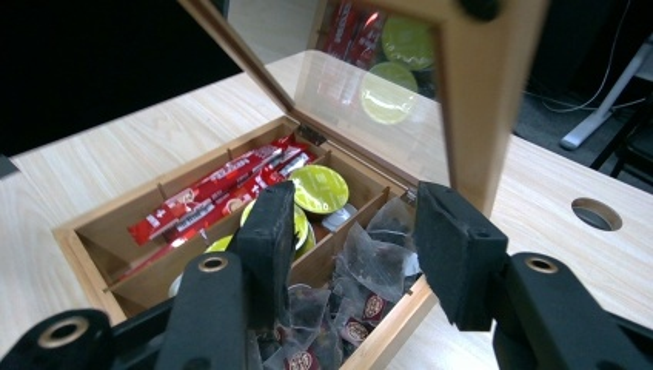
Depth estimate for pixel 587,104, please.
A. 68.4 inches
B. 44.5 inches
A.
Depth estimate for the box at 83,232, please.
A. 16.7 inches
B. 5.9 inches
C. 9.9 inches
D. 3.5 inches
C.
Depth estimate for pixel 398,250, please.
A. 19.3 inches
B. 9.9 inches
B.
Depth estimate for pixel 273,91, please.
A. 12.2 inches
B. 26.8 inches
A.
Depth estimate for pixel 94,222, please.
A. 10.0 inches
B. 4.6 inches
A.
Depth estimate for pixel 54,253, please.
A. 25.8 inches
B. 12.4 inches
B.
